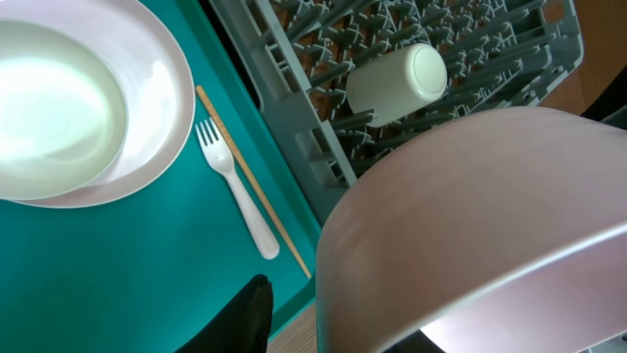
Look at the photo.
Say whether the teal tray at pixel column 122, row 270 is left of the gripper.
Yes.
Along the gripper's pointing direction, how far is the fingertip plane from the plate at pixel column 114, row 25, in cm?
Approximately 23.1 cm.
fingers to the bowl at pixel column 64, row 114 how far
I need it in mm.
Approximately 274 mm.
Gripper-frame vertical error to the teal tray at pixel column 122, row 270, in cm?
Down by 12.7 cm.
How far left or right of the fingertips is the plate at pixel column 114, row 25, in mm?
Left by 173 mm.
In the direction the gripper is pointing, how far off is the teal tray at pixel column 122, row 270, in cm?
Approximately 14.6 cm.
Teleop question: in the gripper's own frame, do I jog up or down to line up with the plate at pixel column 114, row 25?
Up.
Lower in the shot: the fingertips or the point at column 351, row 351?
The point at column 351, row 351.
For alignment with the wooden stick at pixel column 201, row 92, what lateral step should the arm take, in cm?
Left by 11.0 cm.
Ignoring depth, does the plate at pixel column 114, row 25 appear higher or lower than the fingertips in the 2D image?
Higher.
